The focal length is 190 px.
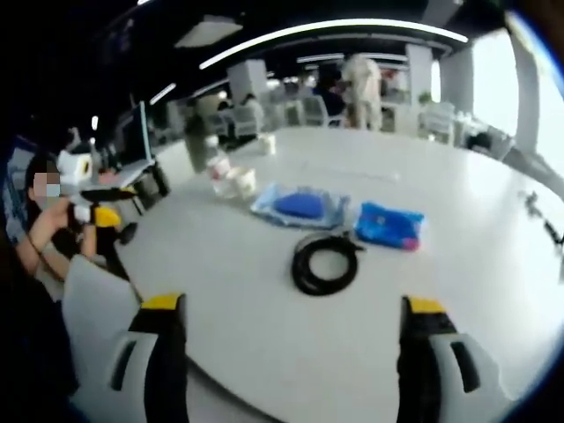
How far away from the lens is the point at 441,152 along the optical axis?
2.053 ft

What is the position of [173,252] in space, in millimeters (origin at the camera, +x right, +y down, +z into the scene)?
(-268, 85, 364)

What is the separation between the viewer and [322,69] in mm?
2572

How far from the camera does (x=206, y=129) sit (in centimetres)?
400.7

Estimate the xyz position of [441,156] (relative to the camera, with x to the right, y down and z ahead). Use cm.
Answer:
(65.7, -25.6, 58.4)

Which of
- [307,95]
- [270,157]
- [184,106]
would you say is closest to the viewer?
[270,157]

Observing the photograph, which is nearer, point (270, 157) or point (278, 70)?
point (270, 157)

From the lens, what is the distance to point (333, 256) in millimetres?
306

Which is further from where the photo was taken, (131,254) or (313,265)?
(131,254)

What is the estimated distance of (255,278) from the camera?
29.3 centimetres

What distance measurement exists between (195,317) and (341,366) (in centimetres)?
22.6

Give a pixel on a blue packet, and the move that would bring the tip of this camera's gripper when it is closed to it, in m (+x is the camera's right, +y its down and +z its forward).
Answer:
(389, 224), offset (0.174, -0.039, 0.190)

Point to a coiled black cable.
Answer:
(325, 263)

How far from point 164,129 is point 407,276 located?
5.44 meters

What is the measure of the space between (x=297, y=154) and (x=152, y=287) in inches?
25.64

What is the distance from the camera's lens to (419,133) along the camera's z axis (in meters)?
2.27

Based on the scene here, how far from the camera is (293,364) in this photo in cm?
17.7

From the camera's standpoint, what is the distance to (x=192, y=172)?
6.463 feet

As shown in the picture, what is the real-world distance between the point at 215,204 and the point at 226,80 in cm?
542.7
